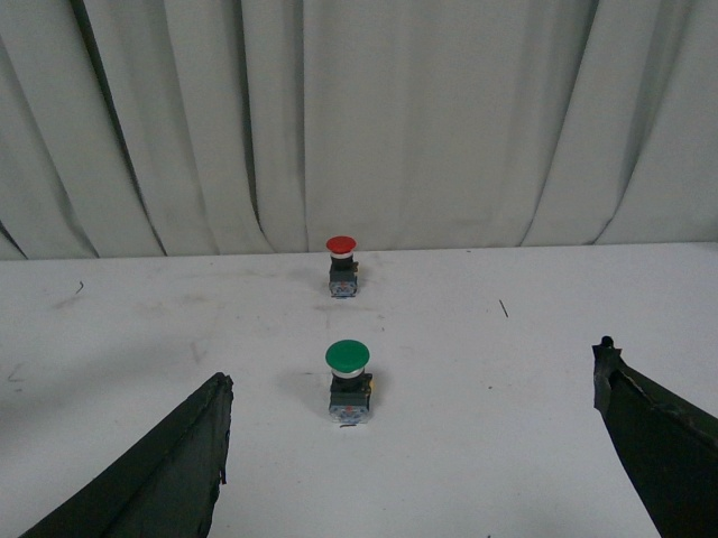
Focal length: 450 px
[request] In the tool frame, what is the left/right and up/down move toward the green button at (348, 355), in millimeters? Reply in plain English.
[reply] The sideways and vertical offset from the gripper's axis to the green button at (348, 355) is 18 millimeters left and 185 millimeters down.
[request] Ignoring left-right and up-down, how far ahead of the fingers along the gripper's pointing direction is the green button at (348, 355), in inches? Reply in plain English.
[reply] Moving straight along its axis, the tool tip reaches the level of the green button at (348, 355) after 8.8 inches.
